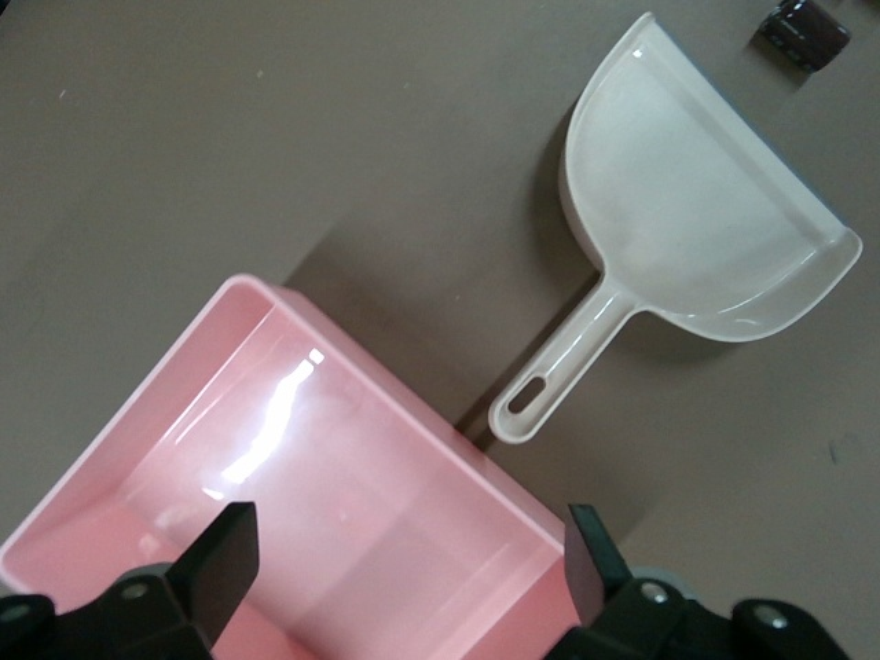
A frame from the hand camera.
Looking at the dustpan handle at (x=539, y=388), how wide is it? 3.1 centimetres or so.
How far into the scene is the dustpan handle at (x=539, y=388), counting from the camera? The dustpan handle at (x=539, y=388) sits about 34.7 centimetres away.
